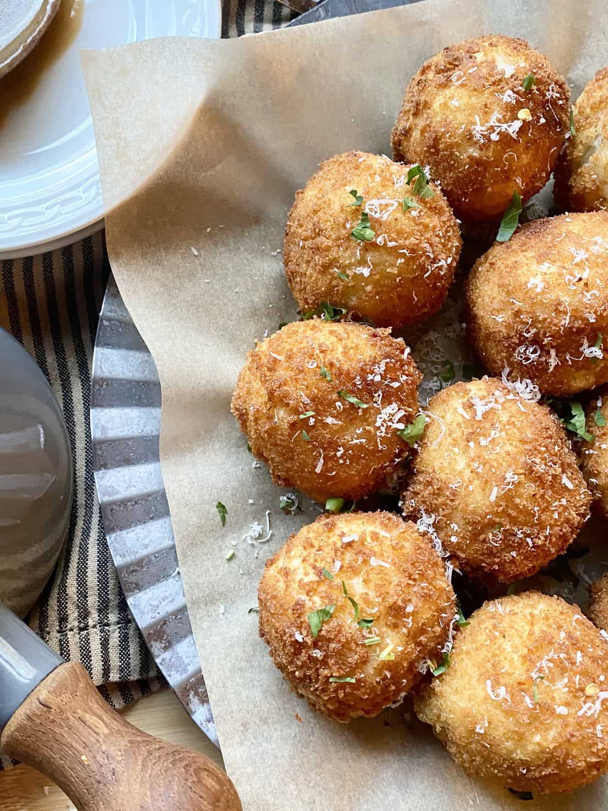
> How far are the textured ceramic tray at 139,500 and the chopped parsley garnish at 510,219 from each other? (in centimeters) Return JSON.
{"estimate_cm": 12.3}
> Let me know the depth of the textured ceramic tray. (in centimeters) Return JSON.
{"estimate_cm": 34.2}
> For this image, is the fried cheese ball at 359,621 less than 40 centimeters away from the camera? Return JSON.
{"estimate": true}
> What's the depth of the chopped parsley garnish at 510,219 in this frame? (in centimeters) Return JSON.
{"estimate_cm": 34.3}
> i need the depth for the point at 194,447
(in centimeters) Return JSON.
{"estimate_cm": 34.4}
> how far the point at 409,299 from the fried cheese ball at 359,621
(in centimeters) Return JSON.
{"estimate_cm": 8.5}
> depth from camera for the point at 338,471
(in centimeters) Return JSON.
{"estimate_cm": 32.3}
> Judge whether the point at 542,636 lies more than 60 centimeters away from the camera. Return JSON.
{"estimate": false}
